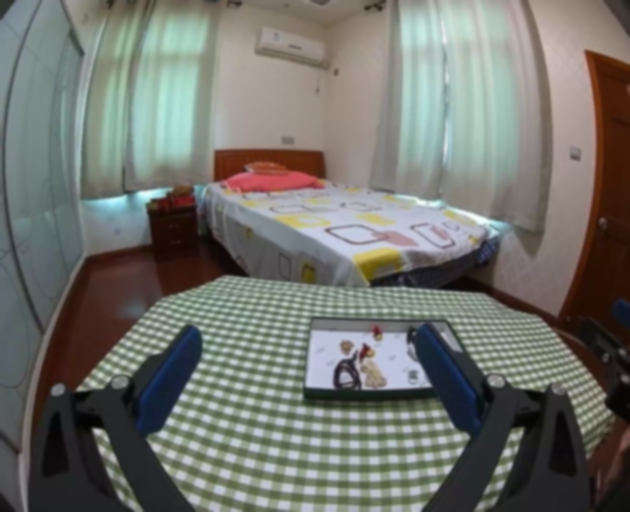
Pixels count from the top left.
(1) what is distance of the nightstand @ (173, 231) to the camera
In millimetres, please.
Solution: 1999 mm
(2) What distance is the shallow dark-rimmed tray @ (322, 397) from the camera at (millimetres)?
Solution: 378 mm
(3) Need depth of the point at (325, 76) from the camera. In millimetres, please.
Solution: 2684 mm
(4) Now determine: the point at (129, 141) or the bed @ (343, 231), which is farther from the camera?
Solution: the point at (129, 141)
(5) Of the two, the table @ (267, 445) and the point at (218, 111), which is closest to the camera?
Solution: the table @ (267, 445)
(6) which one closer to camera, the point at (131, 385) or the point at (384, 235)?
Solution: the point at (131, 385)
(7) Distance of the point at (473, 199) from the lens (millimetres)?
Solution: 1600 mm
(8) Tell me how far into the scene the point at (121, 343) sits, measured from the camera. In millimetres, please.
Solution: 436 mm
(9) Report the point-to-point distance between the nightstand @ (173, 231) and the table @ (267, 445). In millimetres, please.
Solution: 2113 mm
